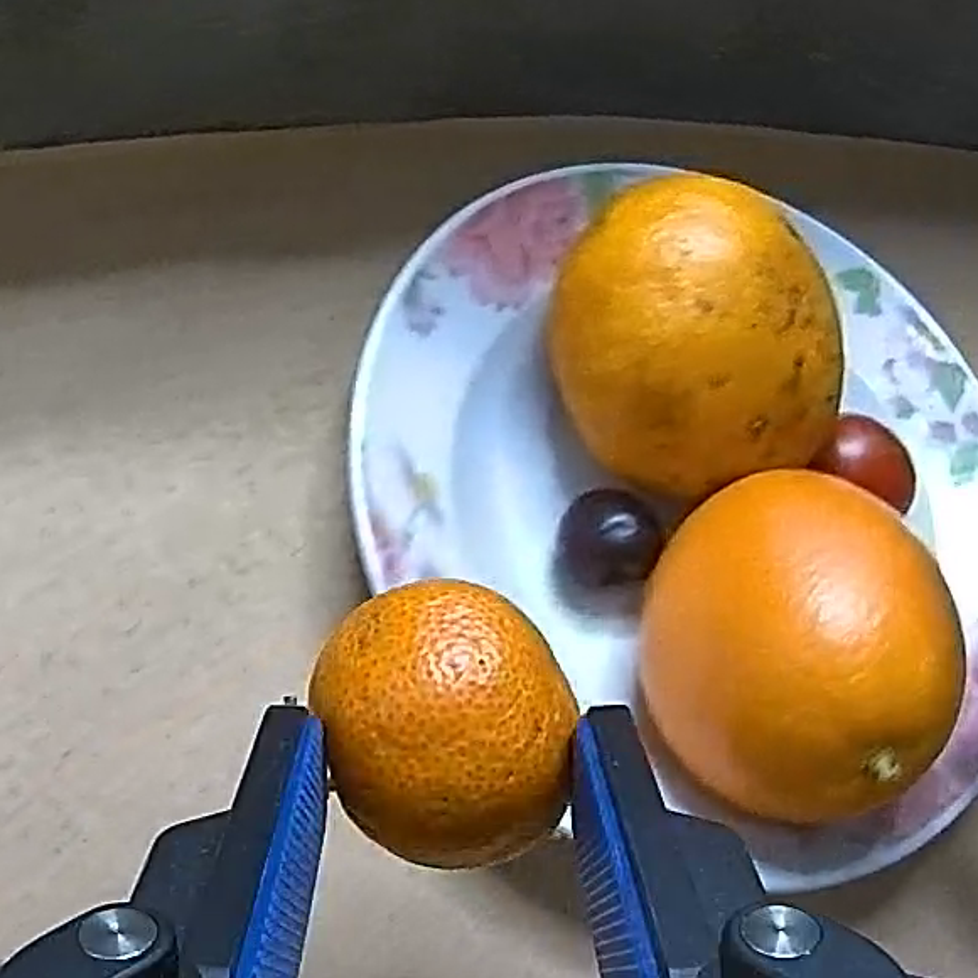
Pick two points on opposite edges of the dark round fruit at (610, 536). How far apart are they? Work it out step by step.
Real size ≈ 2.4 cm
Endpoints: (583, 592), (632, 494)
Apparent size = √((632 − 583)² + (592 − 494)²) = 110 px
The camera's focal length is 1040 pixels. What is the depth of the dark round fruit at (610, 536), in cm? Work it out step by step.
Depth = focal length × real size / apparent size = 1040 × 2.4 / 110 = 22.7 cm
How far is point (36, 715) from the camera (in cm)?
18.9
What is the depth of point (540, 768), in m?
0.117
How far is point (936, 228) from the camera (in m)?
0.316
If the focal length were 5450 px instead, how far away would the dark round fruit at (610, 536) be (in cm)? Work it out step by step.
Depth = focal length × real size / apparent size = 5450 × 2.4 / 110 = 118.9 cm
